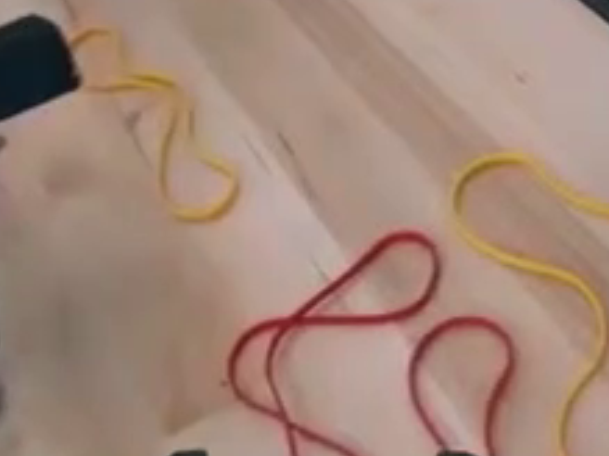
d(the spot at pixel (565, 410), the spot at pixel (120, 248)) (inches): 7
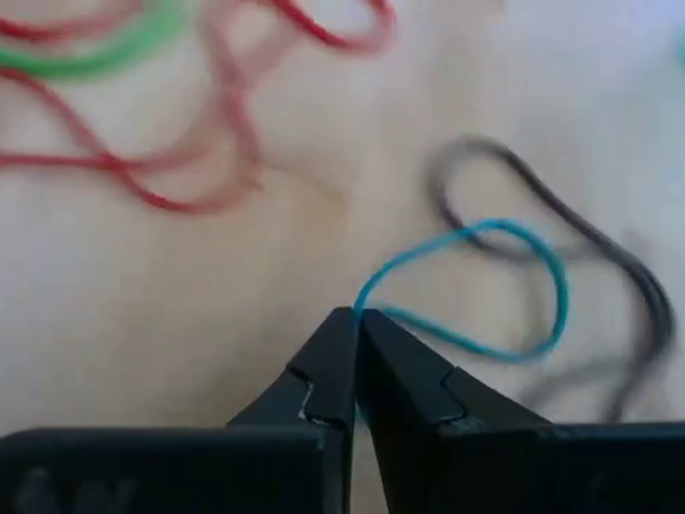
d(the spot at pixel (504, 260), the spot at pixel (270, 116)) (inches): 3
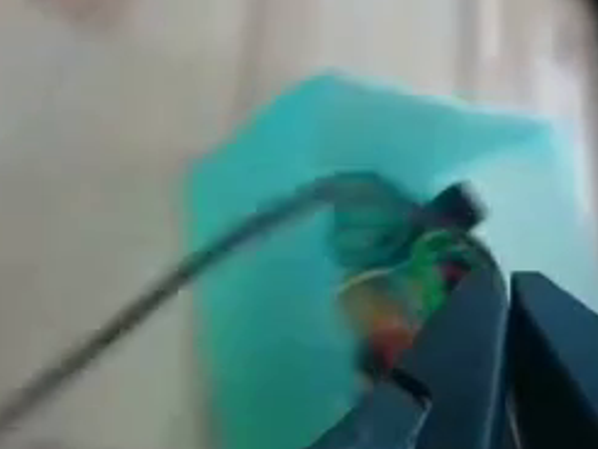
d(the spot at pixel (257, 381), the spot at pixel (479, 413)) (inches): 8
